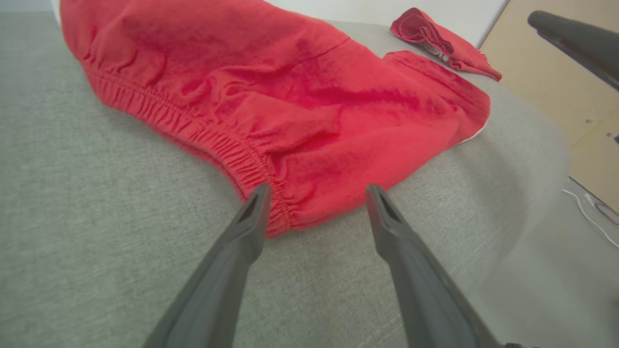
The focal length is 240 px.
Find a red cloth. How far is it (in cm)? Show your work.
Location: (316, 119)
Edge pixels: (71, 51), (414, 170)
Size in pixels = sqrt((414 - 71)^2 + (170 - 51)^2) = 363 px
Actual size: about 22.8 cm
Depth = focal length * actual size / size in pixels = 240 * 22.8 / 363 = 15.1 cm
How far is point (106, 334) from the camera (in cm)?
8.2
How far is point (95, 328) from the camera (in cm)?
8.2
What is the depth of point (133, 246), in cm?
10.3
